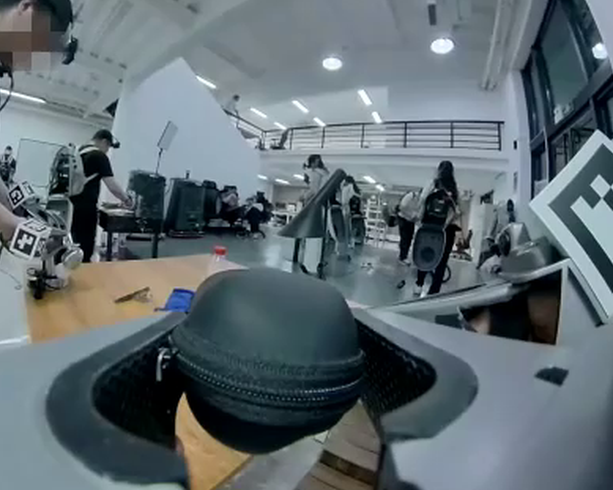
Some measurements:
Q: How far apart are the point at (x=213, y=211) and the point at (x=339, y=382) in real space, point to point?
A. 2.47 m
B. 11.00 m
C. 5.22 m
A: C
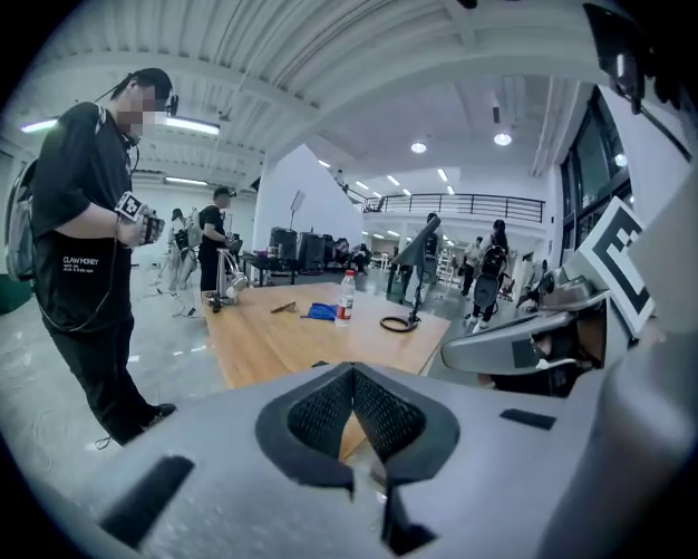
Q: How far apart are the point at (x=456, y=158) and the point at (x=408, y=355) in real space, point to point?
A. 14.31 m
B. 6.70 m
A: B
